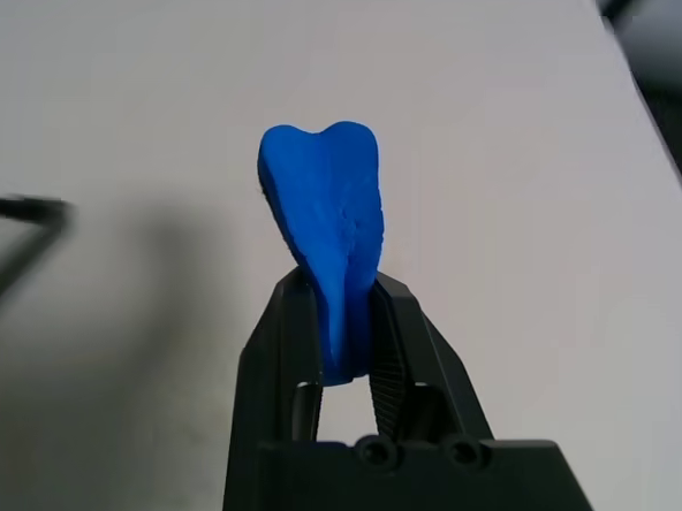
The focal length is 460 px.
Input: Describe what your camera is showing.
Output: My black gripper is holding a smooth, lumpy blue object above a plain pale surface, with a blurry dark shape off to the left.
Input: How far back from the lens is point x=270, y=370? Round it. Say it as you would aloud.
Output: Nine centimetres
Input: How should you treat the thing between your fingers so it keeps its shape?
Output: Grip gently and avoid squeezing harder.
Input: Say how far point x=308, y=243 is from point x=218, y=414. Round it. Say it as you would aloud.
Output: Twelve centimetres
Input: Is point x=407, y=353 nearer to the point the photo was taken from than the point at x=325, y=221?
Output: Yes
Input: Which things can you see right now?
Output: I can see a lumpy blue object, my black gripper fingers, a pale surface and part of a dark object at the left edge.
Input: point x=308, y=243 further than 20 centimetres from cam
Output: No
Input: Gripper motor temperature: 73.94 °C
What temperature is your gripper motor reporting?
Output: 73.94 °C
